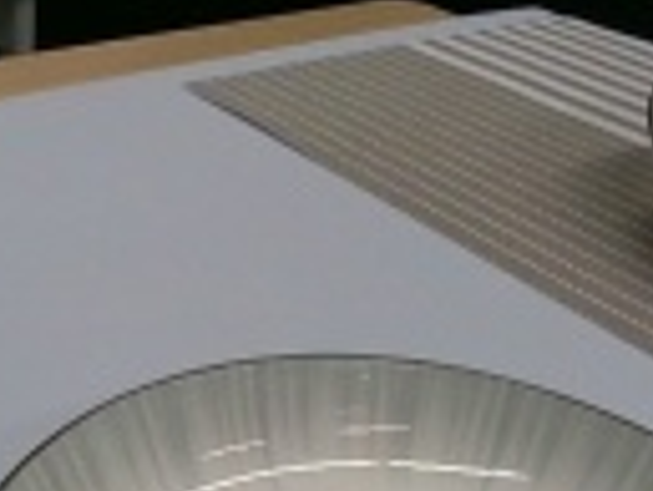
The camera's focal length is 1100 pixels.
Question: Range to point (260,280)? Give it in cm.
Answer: approx. 37.8 centimetres

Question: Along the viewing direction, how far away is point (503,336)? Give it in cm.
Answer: approx. 37.3 centimetres

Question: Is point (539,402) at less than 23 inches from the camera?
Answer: yes

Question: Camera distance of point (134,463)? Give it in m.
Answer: approx. 0.235 metres

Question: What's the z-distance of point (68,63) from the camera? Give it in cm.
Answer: approx. 58.4 centimetres

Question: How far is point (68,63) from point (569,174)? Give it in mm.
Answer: approx. 262 millimetres

